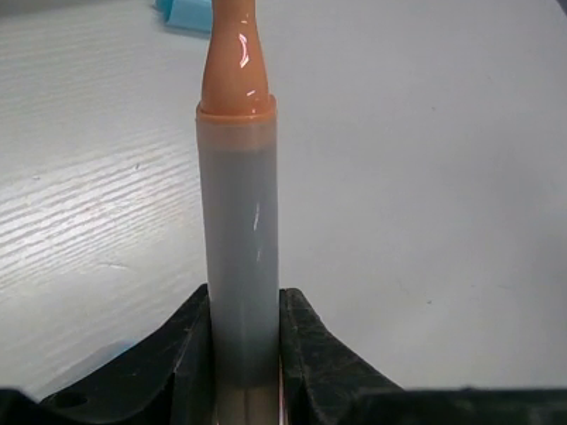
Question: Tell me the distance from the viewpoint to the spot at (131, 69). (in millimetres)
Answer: Somewhere near 314 mm.

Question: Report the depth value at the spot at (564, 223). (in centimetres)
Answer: Roughly 46.1 cm.

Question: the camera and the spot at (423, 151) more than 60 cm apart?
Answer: no

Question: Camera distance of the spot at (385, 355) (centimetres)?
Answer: Close to 32.3 cm.

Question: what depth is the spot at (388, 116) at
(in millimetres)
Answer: It's roughly 406 mm from the lens.

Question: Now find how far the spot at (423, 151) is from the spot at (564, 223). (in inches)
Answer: The distance is about 5.9 in.

